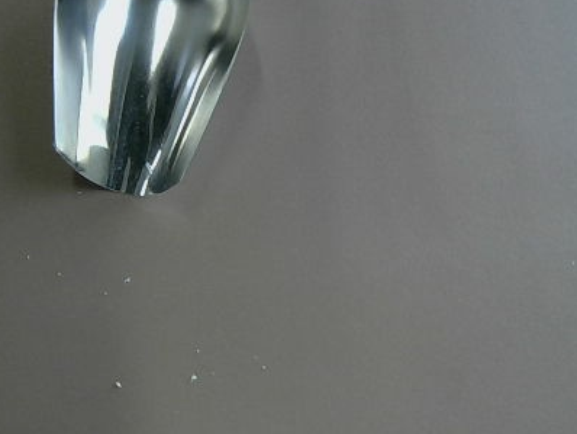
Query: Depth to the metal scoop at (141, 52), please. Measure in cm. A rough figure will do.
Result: roughly 35 centimetres
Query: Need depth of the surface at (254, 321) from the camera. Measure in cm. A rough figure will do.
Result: roughly 37 centimetres
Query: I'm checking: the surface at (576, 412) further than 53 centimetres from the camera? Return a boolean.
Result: false
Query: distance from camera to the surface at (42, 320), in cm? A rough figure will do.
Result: roughly 36 centimetres
